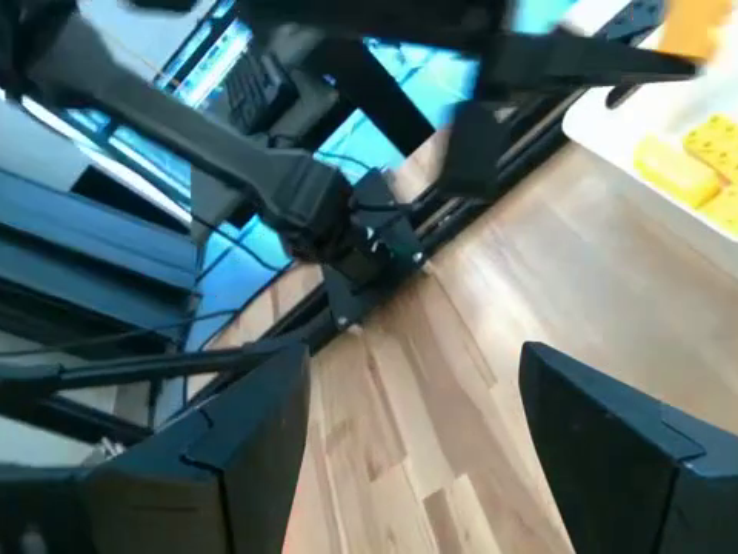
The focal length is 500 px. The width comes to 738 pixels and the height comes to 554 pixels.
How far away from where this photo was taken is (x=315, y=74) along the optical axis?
85.0 cm

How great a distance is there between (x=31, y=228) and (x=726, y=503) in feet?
10.354

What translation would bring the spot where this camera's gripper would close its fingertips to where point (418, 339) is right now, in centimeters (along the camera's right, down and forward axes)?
(3.7, 4.2, 37.4)

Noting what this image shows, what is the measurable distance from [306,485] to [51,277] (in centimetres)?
257.4

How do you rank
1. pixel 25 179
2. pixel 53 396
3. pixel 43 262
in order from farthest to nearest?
pixel 25 179
pixel 43 262
pixel 53 396

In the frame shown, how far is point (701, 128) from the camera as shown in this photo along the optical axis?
367mm

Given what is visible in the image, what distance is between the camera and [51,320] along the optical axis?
8.261ft

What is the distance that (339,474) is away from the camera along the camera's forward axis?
0.461 meters

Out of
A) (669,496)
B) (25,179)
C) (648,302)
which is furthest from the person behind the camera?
(25,179)

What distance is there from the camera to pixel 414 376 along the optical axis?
462 mm

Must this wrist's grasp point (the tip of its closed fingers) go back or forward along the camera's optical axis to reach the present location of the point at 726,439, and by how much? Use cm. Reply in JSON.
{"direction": "back", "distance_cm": 4.5}

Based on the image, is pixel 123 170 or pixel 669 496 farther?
pixel 123 170

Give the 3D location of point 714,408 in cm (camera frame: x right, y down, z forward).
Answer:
(20.7, 7.9, 29.4)

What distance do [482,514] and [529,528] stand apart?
0.120 ft

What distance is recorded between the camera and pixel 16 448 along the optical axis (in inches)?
101.36

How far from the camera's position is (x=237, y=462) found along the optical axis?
0.063m

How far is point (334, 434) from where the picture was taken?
1.611ft

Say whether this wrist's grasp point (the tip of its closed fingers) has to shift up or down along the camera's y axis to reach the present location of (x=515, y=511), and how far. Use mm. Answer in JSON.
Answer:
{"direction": "down", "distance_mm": 142}

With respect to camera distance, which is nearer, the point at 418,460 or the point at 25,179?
the point at 418,460

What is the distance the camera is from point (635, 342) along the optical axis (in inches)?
13.58

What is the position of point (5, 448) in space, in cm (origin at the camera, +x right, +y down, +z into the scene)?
(-186.7, 88.0, 253.9)

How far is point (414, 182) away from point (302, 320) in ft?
0.723

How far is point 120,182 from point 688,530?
3.501m

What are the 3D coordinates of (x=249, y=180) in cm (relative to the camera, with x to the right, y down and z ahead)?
(-10.7, -8.7, 45.1)

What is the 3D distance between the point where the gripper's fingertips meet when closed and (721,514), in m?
0.063

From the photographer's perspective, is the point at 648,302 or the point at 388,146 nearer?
the point at 648,302
